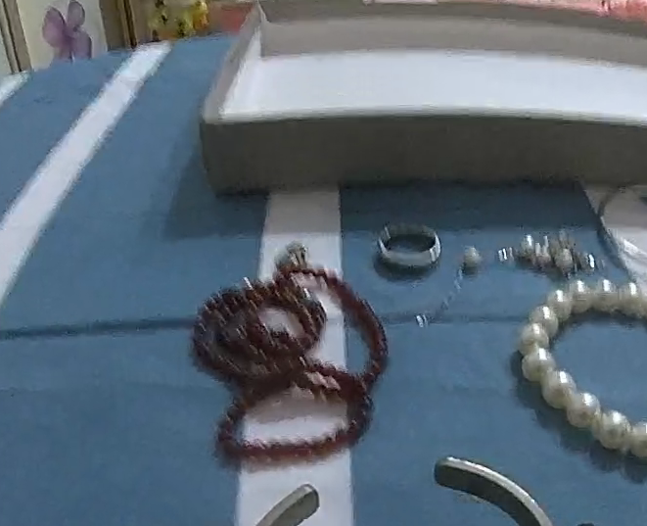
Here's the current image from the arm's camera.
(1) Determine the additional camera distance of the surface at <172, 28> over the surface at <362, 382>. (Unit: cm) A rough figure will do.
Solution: 185 cm
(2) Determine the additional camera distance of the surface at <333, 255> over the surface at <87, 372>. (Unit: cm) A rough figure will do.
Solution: 4 cm
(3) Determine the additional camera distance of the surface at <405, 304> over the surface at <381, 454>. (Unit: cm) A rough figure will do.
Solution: 4 cm
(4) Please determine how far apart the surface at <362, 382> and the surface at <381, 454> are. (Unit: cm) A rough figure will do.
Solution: 2 cm
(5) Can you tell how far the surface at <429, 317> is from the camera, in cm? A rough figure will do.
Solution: 18 cm
